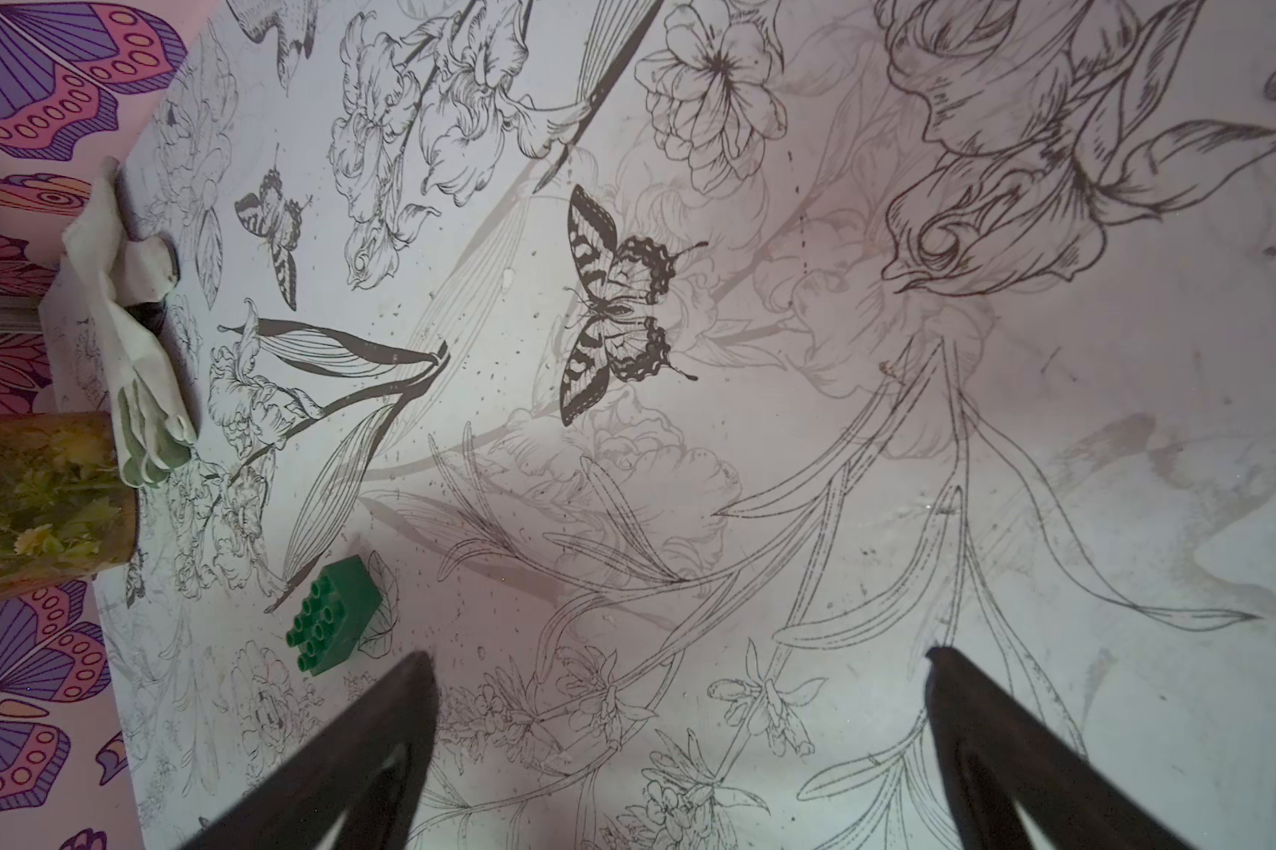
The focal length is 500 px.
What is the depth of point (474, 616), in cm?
25.4
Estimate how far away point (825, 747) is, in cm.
17.2
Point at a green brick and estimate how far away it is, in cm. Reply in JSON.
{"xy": [342, 600], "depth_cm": 27.9}
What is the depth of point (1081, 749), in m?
0.138
